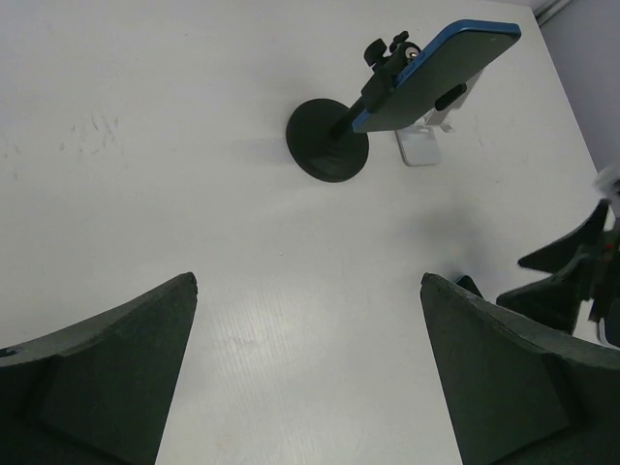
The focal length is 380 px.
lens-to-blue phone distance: 28.8 centimeters
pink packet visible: false
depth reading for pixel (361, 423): 41.7 centimeters
